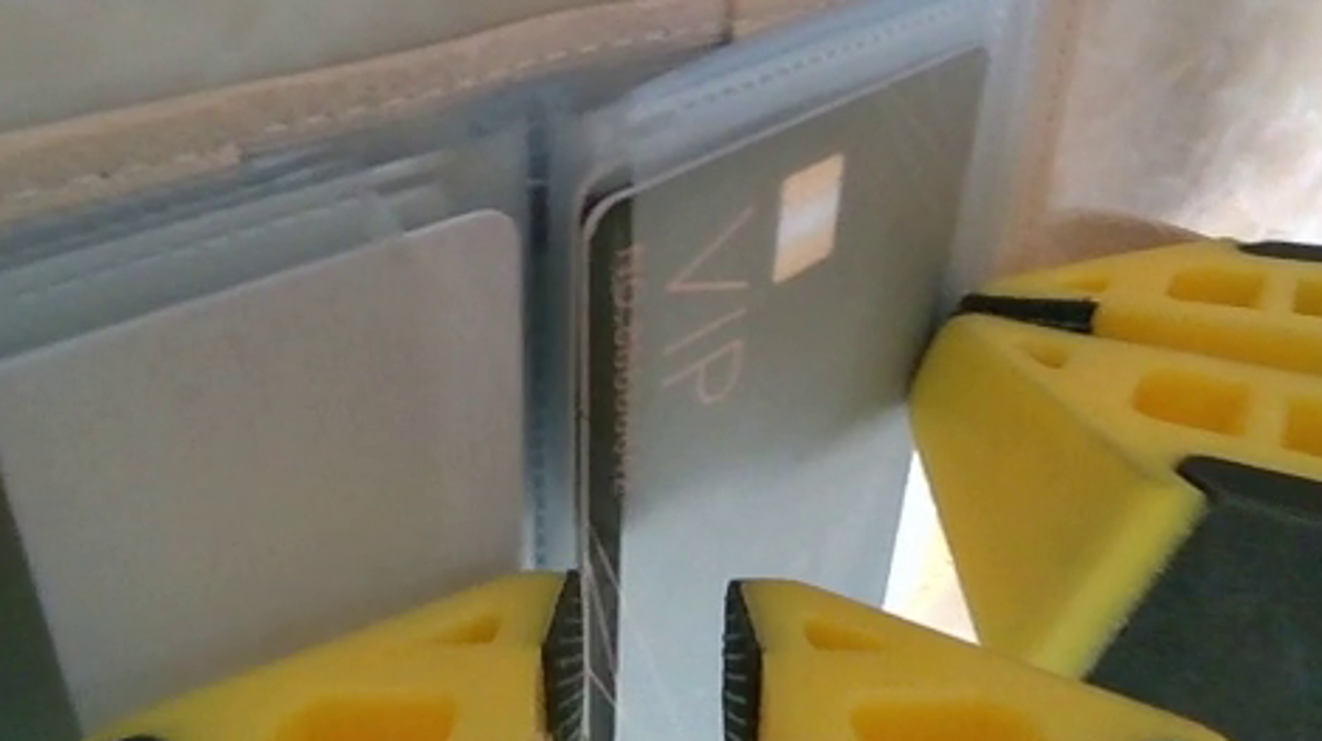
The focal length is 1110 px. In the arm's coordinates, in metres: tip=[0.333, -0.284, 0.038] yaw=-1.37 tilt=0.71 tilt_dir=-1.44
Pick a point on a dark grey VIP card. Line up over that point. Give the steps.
Dark grey VIP card: at (768, 277)
Going straight down, the gripper lands at: (594, 571)
Gap right in the picture ≈ 0.023 m
Gap up in the picture ≈ 0.022 m
Picture right, in the arm's axes = (cos(yaw), sin(yaw)) = (cos(-1.37), sin(-1.37)) = (0.199, -0.980)
Picture up, in the arm's axes = (-sin(yaw), cos(yaw)) = (0.980, 0.199)
Move = gap right * picture right + gap up * picture up = 0.023 * (0.199, -0.980) + 0.022 * (0.980, 0.199) = (0.026, -0.018) m
Target = tip + move = (0.333, -0.284) + (0.026, -0.018) = (0.359, -0.302) m
Distance to move = sqrt(0.026^2 + (-0.018)^2) = 0.032 m
Lined up before the move (within 0.02 m)? 0.032 >= 0.02, so no
